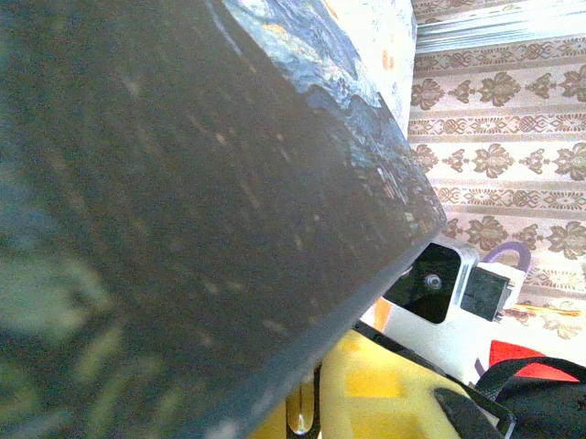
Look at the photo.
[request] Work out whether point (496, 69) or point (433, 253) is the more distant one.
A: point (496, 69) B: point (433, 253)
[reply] A
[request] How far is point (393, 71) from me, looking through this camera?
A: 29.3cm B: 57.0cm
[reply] B
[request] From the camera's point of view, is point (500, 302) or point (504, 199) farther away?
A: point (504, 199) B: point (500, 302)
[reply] A
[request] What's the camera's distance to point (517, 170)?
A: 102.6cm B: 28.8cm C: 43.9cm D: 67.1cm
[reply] D
